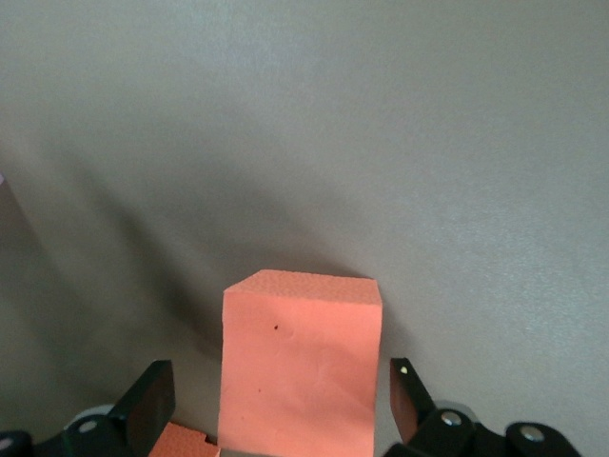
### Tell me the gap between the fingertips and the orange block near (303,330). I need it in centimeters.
4.5 cm from the fingertips.

